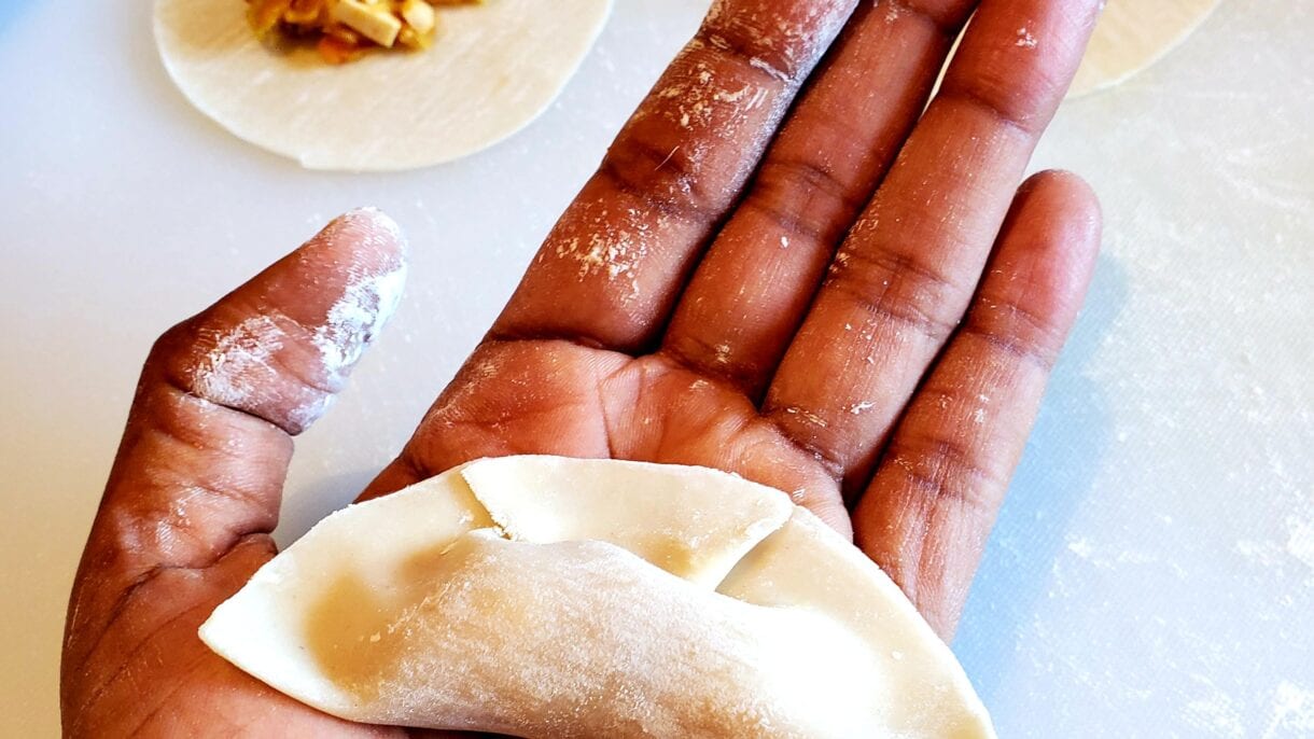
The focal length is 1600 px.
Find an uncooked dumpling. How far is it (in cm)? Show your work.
Position in the image: (596, 614)
Edges: (227, 601), (950, 654)
Size in pixels = √((950 − 227)² + (654 − 601)²) = 725 px
True size ≈ 9.0 cm
Distance from the camera = focal length × true size / size in pixels = 1600 × 9.0 / 725 = 19.9 cm
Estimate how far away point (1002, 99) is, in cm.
23.1
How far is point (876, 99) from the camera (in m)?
0.24
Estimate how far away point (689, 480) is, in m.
0.21
